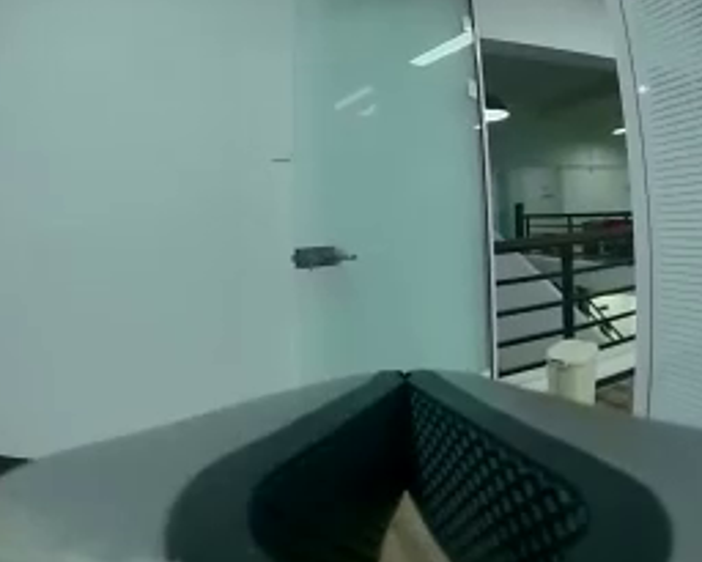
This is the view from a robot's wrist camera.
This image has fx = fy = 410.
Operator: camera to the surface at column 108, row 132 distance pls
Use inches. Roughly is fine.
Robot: 57 in
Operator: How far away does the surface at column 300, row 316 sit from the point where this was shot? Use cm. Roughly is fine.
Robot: 169 cm
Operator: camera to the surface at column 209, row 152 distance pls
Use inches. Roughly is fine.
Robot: 60 in
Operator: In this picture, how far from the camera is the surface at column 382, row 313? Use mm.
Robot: 1775 mm
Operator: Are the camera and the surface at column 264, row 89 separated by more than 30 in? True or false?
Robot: true
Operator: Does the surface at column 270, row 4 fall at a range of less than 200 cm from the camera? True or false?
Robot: true
